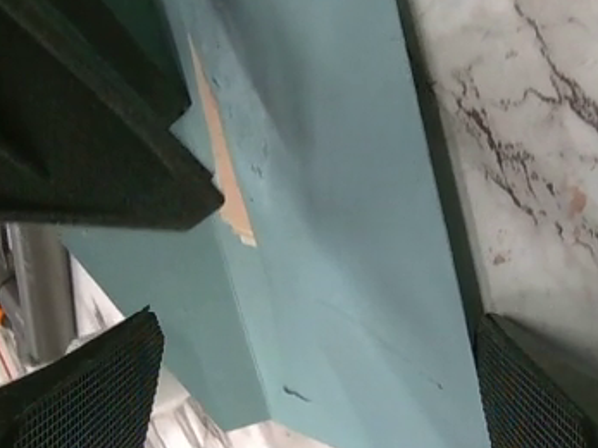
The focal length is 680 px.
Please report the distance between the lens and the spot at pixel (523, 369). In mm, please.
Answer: 113
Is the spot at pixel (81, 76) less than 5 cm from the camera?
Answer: No.
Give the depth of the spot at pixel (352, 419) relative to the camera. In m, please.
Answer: 0.202
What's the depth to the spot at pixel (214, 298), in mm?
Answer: 236
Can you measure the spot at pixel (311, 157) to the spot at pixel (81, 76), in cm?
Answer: 6.8
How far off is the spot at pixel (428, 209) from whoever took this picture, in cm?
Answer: 15.1
